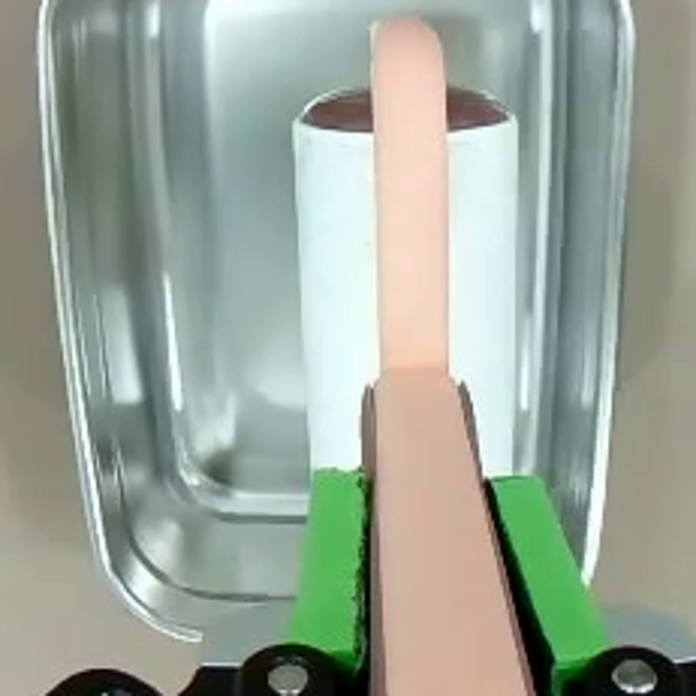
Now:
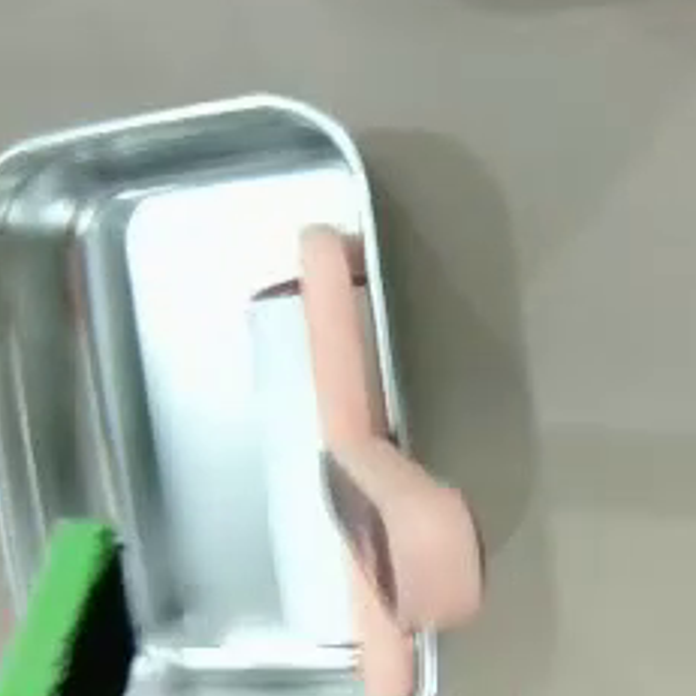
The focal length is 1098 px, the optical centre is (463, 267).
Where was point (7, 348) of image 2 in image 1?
[69, 160]
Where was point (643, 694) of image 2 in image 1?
out of view
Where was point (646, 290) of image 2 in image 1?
out of view
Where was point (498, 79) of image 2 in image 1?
out of view
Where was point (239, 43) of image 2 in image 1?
out of view
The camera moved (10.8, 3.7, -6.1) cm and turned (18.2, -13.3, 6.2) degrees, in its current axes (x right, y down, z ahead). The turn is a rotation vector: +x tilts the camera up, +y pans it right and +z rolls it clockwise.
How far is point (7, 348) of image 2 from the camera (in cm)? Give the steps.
In image 1: (69, 160)
Lens distortion: too large to triangulate
Depth by eye: about 31.5 cm
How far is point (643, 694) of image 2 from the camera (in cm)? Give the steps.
In image 1: out of view, so can't triangulate
Depth by eye: about 32.5 cm
